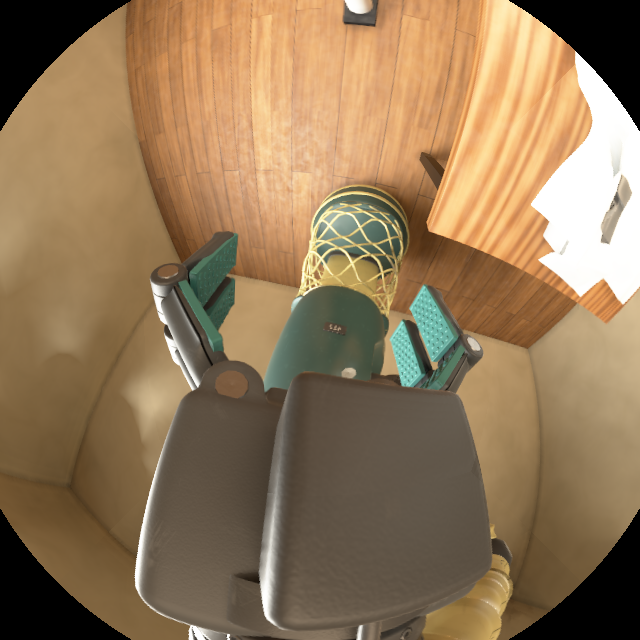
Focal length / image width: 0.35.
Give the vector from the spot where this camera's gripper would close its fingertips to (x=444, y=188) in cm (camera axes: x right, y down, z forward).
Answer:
(27.9, -28.1, 25.7)

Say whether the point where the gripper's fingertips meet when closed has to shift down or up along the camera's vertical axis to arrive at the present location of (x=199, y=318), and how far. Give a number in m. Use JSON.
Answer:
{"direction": "down", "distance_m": 0.017}

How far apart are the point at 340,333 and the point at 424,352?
0.46 metres

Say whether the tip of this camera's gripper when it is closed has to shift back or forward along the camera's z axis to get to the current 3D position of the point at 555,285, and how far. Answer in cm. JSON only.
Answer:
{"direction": "forward", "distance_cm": 29.5}

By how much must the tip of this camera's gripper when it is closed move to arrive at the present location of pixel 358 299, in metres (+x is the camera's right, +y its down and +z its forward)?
(0.116, -0.046, 0.548)

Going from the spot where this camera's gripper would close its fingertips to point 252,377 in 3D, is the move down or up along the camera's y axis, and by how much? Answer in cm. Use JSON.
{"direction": "down", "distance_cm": 3.1}

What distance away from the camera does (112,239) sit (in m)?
1.09

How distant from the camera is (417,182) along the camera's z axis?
0.95 metres

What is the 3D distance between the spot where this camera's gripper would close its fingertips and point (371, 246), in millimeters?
1104

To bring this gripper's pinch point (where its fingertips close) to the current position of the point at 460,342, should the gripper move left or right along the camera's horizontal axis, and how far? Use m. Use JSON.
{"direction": "right", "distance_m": 0.063}

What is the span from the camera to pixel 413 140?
778mm

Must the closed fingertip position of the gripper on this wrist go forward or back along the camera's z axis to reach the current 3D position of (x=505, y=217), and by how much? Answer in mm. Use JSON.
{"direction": "forward", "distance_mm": 240}

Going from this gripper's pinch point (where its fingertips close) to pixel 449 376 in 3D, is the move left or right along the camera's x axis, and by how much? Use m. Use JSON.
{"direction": "right", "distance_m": 0.045}

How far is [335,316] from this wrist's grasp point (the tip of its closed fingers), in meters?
0.49

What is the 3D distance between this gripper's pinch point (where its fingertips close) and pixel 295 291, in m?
1.76

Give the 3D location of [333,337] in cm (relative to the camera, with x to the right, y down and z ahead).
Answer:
(3.5, 4.5, 57.9)

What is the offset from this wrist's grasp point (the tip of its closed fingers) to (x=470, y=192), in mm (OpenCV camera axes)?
(340, -274, 236)

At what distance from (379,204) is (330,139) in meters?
0.44

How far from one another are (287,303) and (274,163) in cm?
106.5

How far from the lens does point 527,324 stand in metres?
1.41
